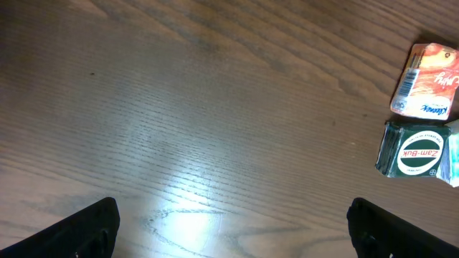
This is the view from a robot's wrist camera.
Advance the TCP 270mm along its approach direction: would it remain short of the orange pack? nope
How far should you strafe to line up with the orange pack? About 200mm right, I think.
